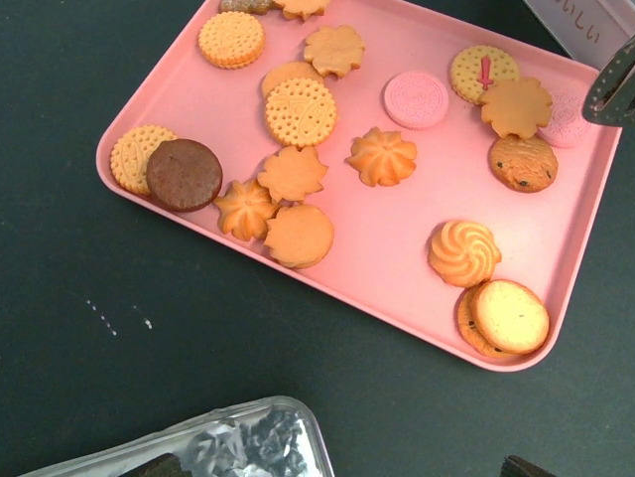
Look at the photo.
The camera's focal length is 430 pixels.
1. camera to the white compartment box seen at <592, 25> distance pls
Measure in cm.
~28.5 cm.
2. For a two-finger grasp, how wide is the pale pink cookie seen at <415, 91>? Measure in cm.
~4.3 cm.
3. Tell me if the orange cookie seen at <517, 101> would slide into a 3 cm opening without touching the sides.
Nope.
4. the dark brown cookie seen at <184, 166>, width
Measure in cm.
~4.2 cm.
